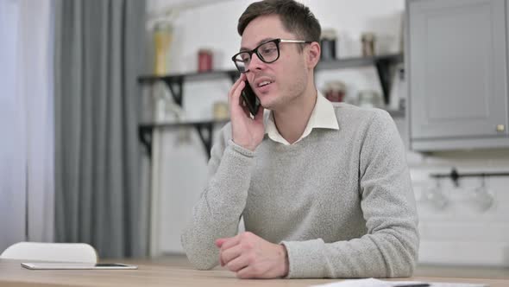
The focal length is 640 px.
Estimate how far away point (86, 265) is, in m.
1.354
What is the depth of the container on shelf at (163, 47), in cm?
381.6
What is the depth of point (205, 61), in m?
3.695
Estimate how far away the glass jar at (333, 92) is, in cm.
326.8
